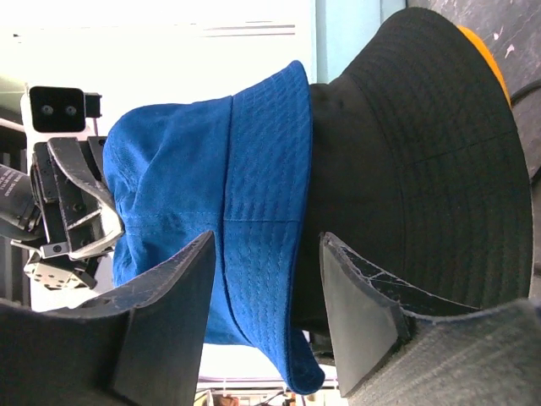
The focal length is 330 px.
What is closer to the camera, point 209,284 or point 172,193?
point 209,284

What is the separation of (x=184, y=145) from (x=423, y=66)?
135mm

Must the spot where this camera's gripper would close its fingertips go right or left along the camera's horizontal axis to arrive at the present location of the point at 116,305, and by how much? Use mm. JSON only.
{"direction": "left", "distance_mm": 31}

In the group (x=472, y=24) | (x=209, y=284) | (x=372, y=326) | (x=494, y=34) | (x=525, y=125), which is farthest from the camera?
(x=472, y=24)

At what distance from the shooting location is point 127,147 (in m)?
0.200

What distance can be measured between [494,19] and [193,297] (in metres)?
0.346

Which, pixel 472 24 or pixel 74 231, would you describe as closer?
pixel 74 231

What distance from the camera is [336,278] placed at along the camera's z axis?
103 millimetres

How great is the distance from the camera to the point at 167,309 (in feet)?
0.245

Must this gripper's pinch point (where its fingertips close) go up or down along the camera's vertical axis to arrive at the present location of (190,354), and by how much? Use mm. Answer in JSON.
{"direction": "down", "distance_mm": 27}

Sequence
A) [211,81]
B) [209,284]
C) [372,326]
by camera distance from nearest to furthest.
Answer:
[372,326] < [209,284] < [211,81]

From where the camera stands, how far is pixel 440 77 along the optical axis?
0.165 m

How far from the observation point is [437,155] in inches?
6.38

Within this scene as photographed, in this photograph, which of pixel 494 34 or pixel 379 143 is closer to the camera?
pixel 379 143

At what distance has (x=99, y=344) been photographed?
4.9 centimetres

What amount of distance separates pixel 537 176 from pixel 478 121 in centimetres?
13.7

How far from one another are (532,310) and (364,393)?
6.1 cm

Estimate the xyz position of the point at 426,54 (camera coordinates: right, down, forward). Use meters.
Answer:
(0.083, -0.080, 0.175)

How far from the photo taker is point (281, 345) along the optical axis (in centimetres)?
15.0

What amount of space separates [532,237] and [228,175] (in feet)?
0.464

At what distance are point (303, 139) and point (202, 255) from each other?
7.9cm

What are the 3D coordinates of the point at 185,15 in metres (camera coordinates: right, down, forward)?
(-0.228, -0.507, 0.881)

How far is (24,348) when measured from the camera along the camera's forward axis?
0.036 meters

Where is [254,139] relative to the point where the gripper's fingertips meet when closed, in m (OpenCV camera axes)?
(-0.007, -0.050, 0.022)

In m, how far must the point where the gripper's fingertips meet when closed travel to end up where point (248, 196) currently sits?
0.025

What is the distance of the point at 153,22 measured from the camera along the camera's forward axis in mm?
916

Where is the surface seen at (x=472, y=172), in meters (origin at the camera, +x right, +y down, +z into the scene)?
(0.095, -0.015, 0.154)
